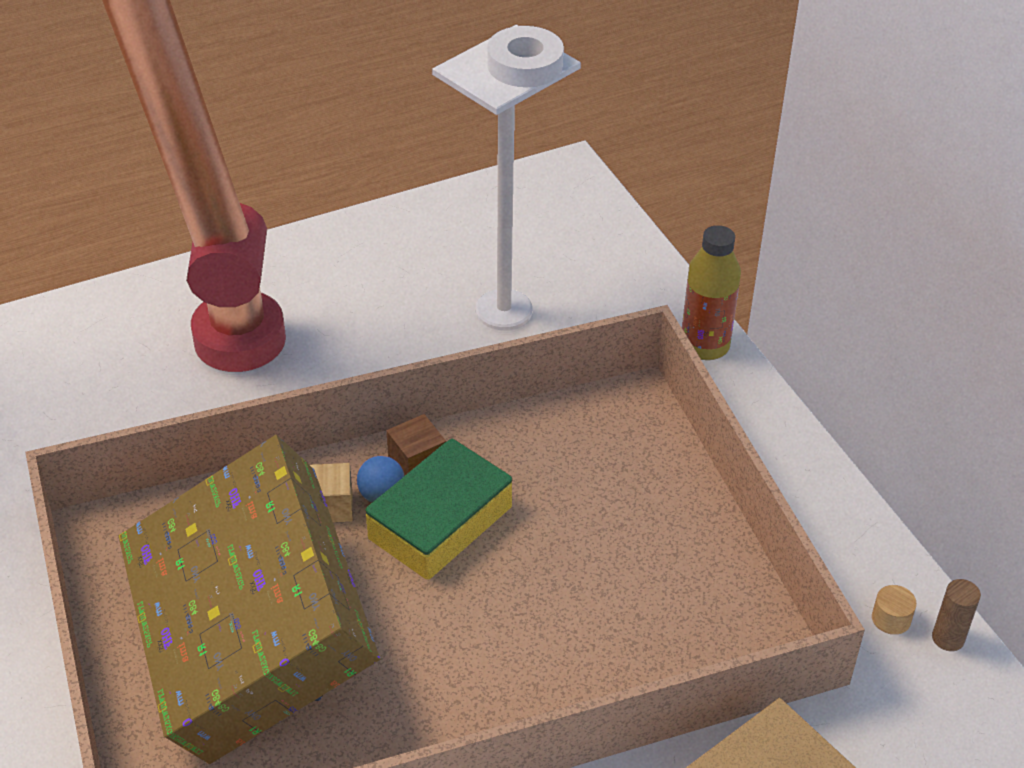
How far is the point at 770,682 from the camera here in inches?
51.21

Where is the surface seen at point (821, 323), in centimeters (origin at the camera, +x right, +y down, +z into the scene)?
(38.8, -7.6, 206.0)

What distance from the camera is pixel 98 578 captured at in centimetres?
141.1

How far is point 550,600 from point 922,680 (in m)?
0.314

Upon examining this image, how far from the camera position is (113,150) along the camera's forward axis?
336.4 centimetres

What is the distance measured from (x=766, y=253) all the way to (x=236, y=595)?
106.9 centimetres

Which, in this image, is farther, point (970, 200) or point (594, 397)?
point (970, 200)

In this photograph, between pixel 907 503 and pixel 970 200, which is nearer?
pixel 970 200

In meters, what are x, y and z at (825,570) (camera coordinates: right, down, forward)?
(0.255, 0.152, 1.335)

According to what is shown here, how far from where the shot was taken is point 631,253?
172.6 cm

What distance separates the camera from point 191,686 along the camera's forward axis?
125.3cm

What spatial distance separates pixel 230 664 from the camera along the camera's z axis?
124.7 cm

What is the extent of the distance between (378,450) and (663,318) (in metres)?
0.296

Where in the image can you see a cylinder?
(894, 609)

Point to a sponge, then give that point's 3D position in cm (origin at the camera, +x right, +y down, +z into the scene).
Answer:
(439, 508), at (-6.3, 10.7, 141.8)

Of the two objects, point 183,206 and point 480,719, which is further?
point 183,206

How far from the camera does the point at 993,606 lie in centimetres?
189.2

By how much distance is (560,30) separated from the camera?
3.695 meters

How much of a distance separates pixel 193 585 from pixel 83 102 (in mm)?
2392
